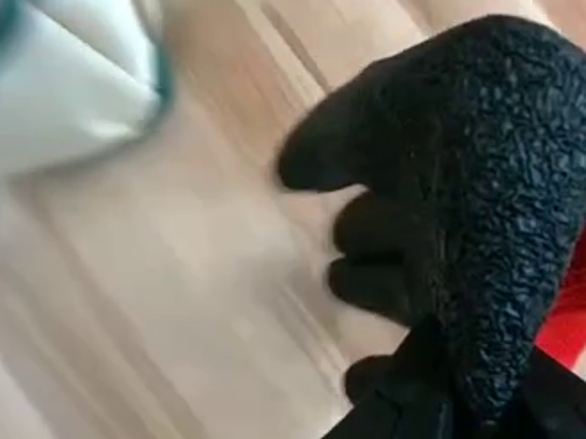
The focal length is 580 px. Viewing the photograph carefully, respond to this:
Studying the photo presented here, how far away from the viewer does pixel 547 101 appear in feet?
0.274

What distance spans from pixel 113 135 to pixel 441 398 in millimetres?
189

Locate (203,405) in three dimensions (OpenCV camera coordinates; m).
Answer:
(-0.036, 0.077, 0.249)

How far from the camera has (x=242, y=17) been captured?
0.255 m

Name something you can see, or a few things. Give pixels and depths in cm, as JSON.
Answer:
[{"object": "black glove", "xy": [502, 165], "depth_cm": 8.1}]

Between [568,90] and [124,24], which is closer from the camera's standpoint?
[568,90]

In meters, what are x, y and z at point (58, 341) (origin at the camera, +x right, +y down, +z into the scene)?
(-0.096, 0.052, 0.267)

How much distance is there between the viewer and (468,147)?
8.4 centimetres

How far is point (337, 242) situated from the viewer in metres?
0.218

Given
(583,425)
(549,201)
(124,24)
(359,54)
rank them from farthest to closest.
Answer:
(359,54) > (124,24) > (549,201) > (583,425)

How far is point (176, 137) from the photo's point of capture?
0.259 m

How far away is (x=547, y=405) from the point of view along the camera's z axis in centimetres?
6.4

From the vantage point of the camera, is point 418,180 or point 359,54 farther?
point 359,54

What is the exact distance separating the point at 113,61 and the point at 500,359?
16.7 centimetres

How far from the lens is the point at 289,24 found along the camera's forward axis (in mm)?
250

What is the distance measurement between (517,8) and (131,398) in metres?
0.227

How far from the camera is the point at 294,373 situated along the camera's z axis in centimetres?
24.1

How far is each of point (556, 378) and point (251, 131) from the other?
0.641 ft
